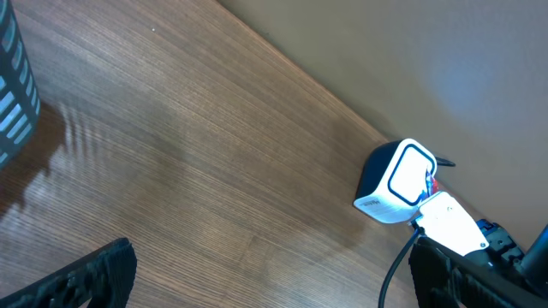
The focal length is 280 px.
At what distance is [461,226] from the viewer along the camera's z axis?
332 mm

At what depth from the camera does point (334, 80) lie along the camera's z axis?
0.486m

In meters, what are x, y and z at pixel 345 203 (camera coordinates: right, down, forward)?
(0.117, 0.080, 0.458)

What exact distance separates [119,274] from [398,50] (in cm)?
41.6

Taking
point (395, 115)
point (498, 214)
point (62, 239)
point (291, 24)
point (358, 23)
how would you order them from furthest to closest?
point (498, 214) > point (395, 115) > point (291, 24) > point (358, 23) > point (62, 239)

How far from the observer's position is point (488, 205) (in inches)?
23.46

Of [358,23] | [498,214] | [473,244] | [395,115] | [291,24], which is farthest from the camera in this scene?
[498,214]

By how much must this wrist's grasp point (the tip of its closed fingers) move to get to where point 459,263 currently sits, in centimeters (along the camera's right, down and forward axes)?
(5.0, -0.5, -2.3)

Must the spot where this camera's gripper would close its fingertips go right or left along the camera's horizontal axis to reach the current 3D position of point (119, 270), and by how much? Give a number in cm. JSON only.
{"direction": "left", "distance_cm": 4.8}

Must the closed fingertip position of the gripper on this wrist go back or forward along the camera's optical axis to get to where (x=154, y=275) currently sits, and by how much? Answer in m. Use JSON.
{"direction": "forward", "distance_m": 0.216}

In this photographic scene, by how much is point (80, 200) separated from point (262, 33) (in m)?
0.355

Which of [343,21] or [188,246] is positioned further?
[343,21]

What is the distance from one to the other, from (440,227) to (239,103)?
31.3cm

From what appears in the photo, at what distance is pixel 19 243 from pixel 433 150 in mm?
618

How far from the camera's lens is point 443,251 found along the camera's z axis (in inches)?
3.13

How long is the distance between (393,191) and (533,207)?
353 mm

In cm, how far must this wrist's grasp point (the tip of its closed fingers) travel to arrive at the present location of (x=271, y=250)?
30.1

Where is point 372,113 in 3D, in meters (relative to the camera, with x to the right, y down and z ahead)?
(0.183, -0.077, 0.515)

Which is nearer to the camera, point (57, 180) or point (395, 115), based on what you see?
point (57, 180)

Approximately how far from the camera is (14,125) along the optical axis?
0.723 feet

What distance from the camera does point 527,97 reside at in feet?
1.196

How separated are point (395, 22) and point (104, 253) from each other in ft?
1.302

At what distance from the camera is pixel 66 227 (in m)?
0.285

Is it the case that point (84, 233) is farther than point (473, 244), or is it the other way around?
point (473, 244)

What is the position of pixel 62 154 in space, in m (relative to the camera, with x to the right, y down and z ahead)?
(-0.230, 0.000, 0.298)

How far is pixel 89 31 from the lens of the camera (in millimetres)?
342

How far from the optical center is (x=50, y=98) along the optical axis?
306mm
